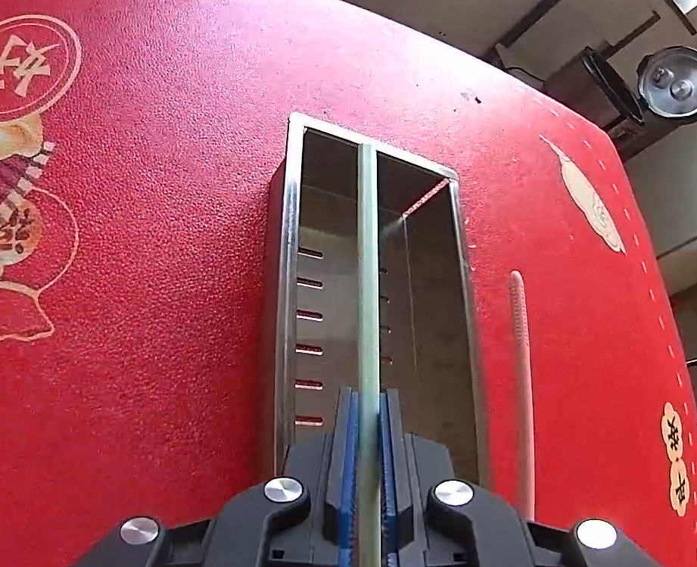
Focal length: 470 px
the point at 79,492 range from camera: 13.8 cm
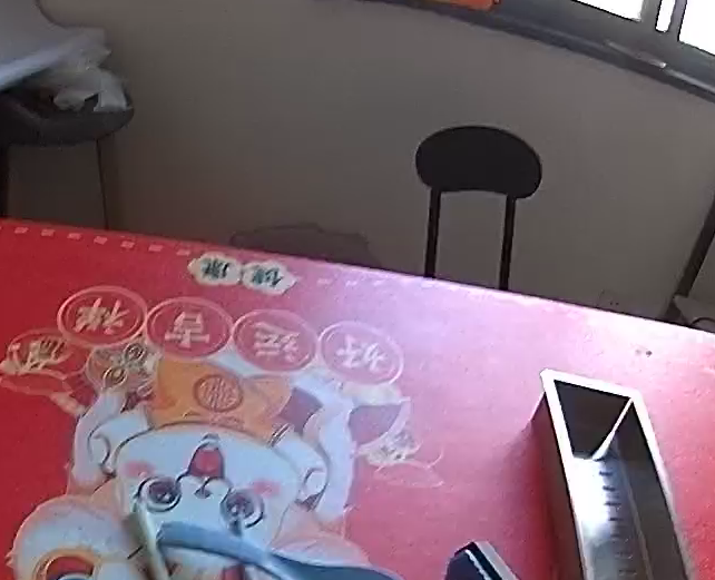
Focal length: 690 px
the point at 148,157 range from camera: 133.7 cm
